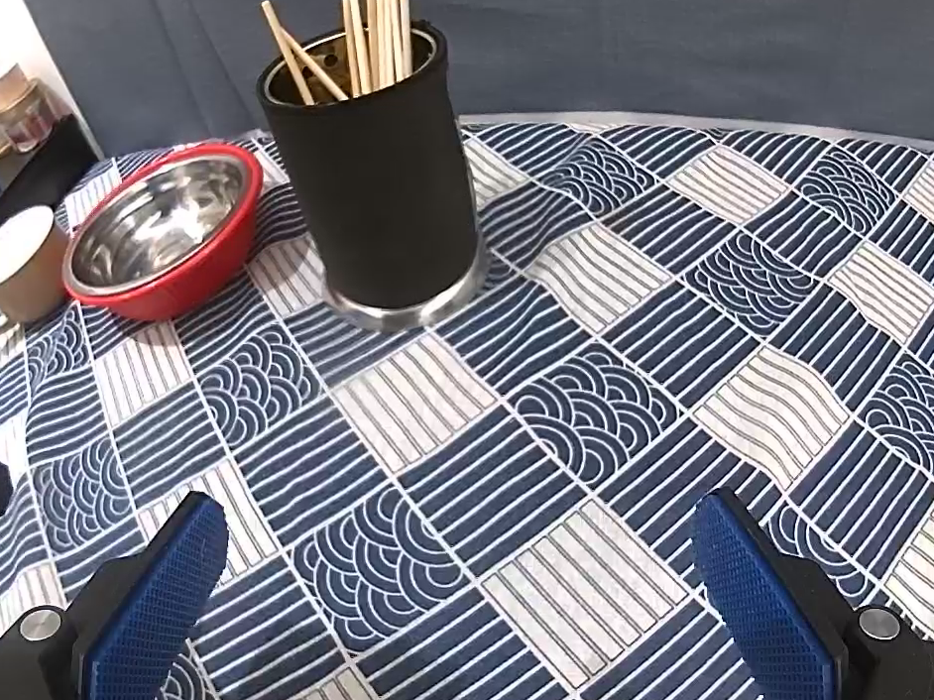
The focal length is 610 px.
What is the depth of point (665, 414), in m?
0.326
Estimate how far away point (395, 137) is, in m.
0.302
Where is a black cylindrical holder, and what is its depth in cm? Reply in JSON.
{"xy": [379, 173], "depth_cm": 31.4}
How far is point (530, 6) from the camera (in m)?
0.438
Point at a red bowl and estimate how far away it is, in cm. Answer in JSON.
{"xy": [153, 298], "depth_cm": 39.1}
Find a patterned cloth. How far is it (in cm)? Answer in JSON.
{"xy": [461, 692], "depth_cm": 25.0}
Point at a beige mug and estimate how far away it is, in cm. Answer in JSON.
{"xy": [15, 272], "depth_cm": 41.6}
